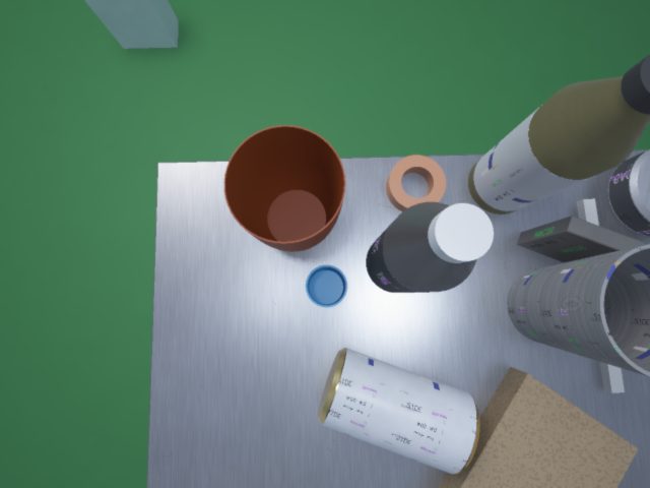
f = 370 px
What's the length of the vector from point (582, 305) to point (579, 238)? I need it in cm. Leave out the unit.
7.5

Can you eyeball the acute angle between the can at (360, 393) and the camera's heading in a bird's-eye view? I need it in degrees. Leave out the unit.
72

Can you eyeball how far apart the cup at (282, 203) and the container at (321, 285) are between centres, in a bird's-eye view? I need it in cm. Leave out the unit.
7.5

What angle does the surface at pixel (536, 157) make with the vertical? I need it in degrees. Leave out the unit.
0

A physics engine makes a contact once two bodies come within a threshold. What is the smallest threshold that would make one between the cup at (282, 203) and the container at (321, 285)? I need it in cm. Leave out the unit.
1.7

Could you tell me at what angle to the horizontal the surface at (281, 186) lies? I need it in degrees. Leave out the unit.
76

